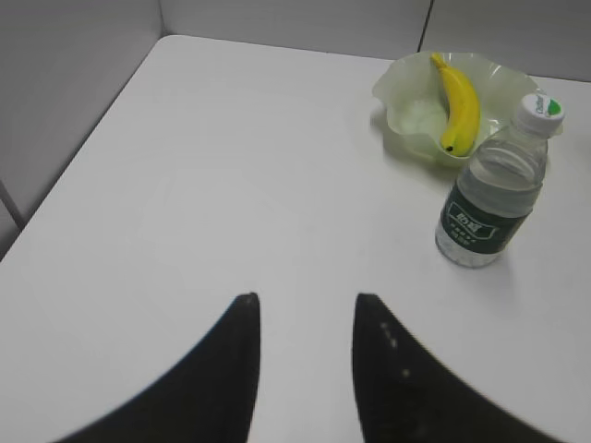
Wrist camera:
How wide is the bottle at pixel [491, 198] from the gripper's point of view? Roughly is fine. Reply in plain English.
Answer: The span of the bottle at pixel [491, 198] from edge to edge is 6 centimeters.
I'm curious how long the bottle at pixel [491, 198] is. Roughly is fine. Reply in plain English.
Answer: In the real world, the longest dimension of the bottle at pixel [491, 198] is about 17 centimeters.
